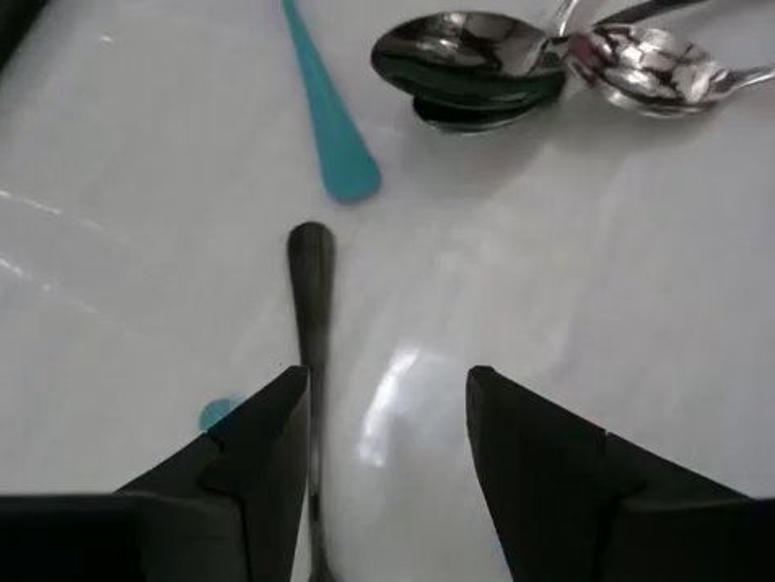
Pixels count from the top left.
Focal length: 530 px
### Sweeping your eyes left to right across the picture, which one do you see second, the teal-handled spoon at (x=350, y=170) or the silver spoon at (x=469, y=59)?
The silver spoon.

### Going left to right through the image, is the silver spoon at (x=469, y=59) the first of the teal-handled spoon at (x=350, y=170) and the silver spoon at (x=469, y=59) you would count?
No.

